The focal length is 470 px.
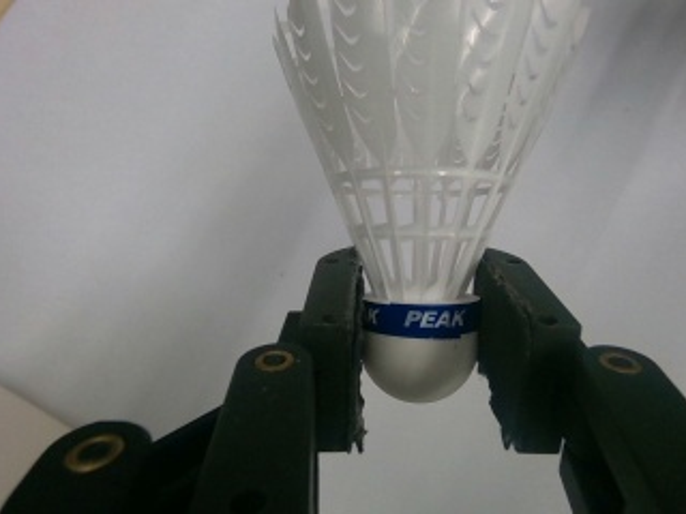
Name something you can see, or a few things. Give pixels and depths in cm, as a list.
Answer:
- shuttlecock (421, 215): 7.8 cm

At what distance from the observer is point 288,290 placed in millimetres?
277

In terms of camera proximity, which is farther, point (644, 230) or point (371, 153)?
point (644, 230)

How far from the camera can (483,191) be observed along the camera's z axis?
8.0 centimetres

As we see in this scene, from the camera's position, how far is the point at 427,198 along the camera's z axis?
0.08 meters

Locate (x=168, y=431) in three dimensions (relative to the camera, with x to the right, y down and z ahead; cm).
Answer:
(-9.8, 9.9, 27.0)

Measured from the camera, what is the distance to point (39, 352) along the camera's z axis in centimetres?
28.6

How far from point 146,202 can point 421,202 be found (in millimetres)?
257

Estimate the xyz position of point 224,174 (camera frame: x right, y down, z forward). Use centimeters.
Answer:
(-7.3, -5.1, 29.3)

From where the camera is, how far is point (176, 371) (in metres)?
0.28

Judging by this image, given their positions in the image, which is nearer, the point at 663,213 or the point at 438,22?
the point at 438,22

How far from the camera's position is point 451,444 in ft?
0.83

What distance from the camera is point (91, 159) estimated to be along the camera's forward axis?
304 millimetres

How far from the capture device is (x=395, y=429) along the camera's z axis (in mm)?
258

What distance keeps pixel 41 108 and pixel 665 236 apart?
395 mm

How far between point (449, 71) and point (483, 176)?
0.02 metres

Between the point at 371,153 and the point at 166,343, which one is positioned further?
the point at 166,343

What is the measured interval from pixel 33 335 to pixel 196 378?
10.3cm
